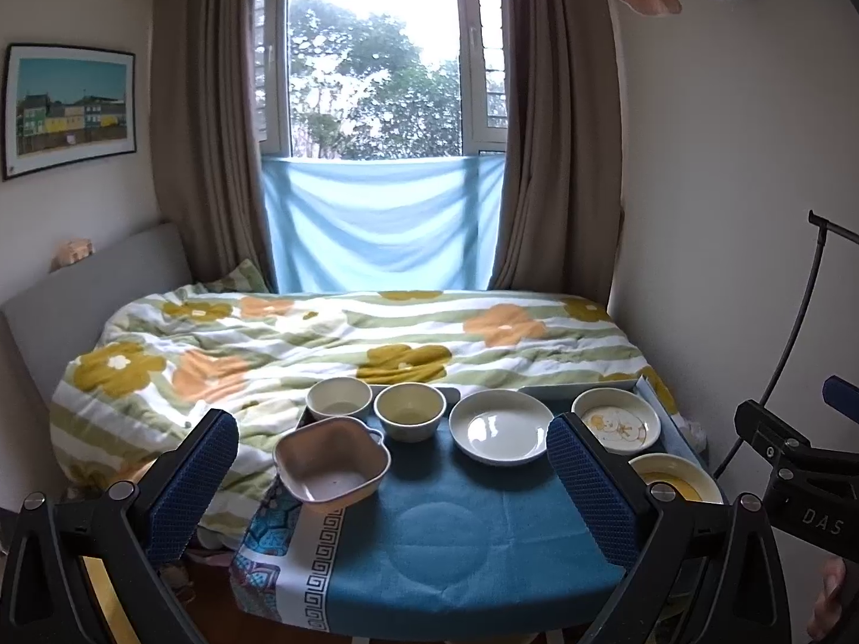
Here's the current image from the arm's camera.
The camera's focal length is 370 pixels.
camera to the table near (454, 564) distance pls
In cm, please.
Roughly 36.0cm
Say how far the table is from the pink bowl near (332, 469). In cm, please.
Roughly 23.8cm
The white bowl near (339, 399) and the cream bowl near (410, 410): distance in cm?
Roughly 12.9cm
need width of the cream bowl near (410, 410)
In cm, please.
Roughly 11.3cm
If you measured from the camera, would the pink bowl near (332, 469) or the cream bowl near (410, 410) be closer?
The pink bowl
